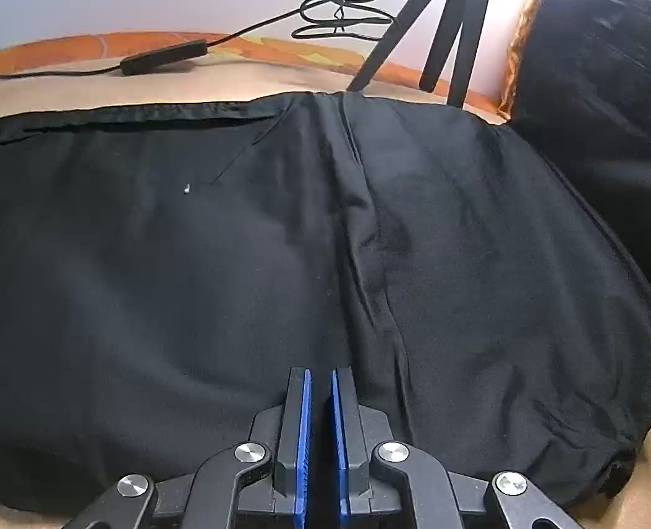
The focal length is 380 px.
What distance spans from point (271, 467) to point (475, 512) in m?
0.04

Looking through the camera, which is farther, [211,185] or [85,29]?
[85,29]

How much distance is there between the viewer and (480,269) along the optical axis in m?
0.17

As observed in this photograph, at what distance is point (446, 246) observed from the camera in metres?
0.17

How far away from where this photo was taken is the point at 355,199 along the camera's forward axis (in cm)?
17.2

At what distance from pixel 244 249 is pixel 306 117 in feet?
0.33

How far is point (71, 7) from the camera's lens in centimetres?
25.6

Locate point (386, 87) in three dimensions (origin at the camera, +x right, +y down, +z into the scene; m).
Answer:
(0.056, -0.164, 0.318)

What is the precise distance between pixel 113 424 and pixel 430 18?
1.352 ft

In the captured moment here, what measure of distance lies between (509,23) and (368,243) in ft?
1.22

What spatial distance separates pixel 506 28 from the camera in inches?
13.20

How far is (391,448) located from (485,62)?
17.45 inches

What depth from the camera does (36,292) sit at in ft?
0.39

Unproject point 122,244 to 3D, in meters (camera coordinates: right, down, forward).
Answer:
(-0.086, -0.009, 0.143)

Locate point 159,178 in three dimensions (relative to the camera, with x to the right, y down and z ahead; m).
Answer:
(-0.082, -0.043, 0.170)

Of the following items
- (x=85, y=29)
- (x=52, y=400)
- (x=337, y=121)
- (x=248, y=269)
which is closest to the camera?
(x=52, y=400)

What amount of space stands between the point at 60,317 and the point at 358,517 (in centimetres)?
12.5

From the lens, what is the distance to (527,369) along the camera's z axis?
0.14m

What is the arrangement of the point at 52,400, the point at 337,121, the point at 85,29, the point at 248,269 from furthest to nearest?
the point at 85,29 → the point at 337,121 → the point at 248,269 → the point at 52,400

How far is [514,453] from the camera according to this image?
0.370 ft

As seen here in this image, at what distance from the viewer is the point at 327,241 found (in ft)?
0.53

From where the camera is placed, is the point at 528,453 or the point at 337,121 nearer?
the point at 528,453

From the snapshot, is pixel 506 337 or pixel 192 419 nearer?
pixel 192 419
